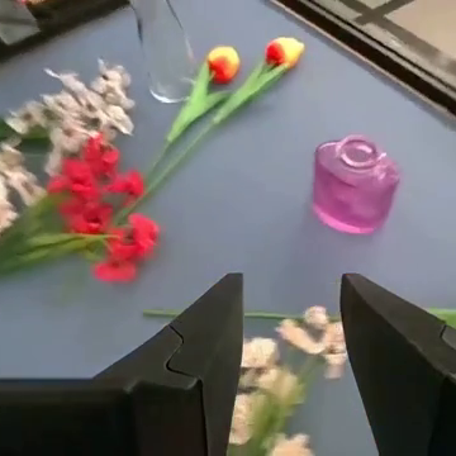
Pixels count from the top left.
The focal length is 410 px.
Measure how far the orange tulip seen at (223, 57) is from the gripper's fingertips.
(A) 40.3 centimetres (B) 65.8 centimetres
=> A
